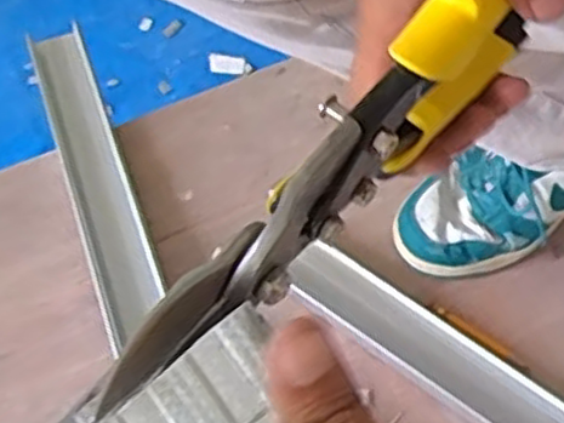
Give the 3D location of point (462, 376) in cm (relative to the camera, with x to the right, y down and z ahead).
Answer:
(14.3, 12.8, 65.5)

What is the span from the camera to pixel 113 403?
0.22 meters

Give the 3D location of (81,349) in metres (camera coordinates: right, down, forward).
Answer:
(-0.151, 0.103, 0.678)

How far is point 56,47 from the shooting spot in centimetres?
84.5

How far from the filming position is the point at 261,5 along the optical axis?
0.37 metres

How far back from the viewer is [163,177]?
752 millimetres

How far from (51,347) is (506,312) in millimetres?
362

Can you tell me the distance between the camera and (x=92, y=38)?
1.80 m

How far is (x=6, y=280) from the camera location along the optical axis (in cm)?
71.1

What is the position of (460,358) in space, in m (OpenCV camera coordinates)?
(0.143, 0.116, 0.662)

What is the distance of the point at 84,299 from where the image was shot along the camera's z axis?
0.70 m

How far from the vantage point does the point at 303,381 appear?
0.20 m

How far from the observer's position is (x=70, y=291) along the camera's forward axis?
705mm
